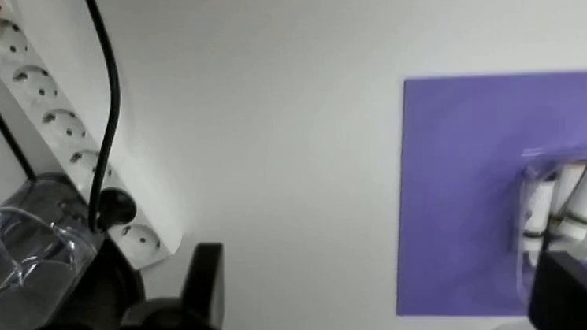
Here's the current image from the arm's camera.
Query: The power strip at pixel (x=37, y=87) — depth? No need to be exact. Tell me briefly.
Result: The camera sees the power strip at pixel (x=37, y=87) at a depth of 50 cm.
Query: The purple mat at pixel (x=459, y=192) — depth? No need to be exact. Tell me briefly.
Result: The camera sees the purple mat at pixel (x=459, y=192) at a depth of 55 cm.
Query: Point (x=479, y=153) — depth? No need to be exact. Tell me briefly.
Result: The camera sees point (x=479, y=153) at a depth of 53 cm.
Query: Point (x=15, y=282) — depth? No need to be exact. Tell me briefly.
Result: The camera sees point (x=15, y=282) at a depth of 46 cm.
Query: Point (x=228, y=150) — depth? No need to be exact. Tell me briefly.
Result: The camera sees point (x=228, y=150) at a depth of 55 cm.
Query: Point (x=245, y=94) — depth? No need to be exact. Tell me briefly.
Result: The camera sees point (x=245, y=94) at a depth of 53 cm.
